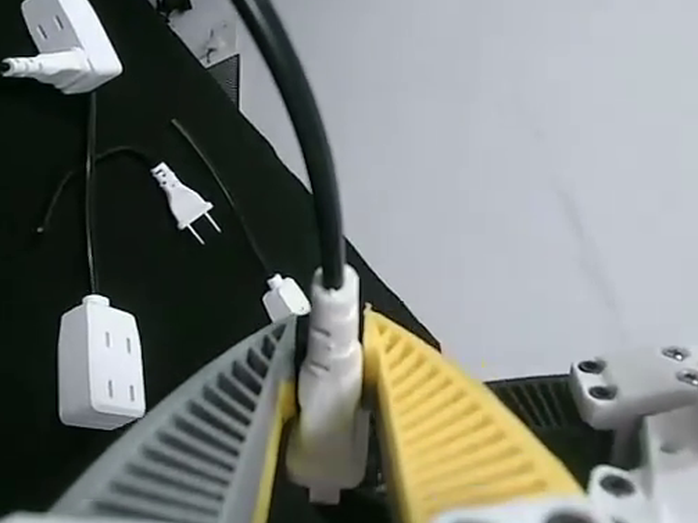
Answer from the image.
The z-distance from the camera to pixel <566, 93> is 0.983 m.
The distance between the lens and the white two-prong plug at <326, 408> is 0.117 m.
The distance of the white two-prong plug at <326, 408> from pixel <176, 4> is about 1.680 m.
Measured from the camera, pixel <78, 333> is 0.265 m away.
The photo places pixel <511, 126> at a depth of 1.013 m.
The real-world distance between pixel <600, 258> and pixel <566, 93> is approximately 0.279 m.
